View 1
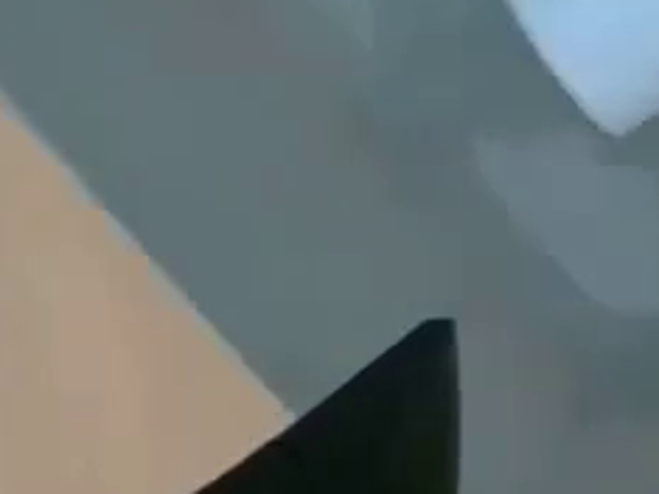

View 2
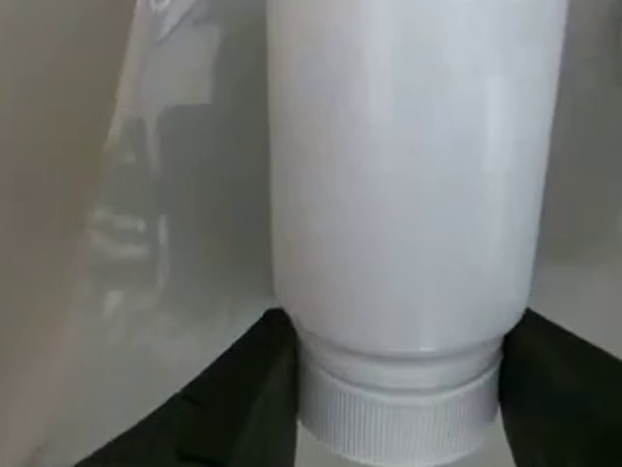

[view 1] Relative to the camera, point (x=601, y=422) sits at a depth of 0.196 metres.
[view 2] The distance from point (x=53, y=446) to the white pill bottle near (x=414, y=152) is 0.102 metres.
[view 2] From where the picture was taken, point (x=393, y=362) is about 0.088 metres away.
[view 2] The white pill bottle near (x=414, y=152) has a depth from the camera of 0.078 metres.
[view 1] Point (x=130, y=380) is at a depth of 0.238 metres.
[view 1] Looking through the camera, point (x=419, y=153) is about 0.195 metres away.
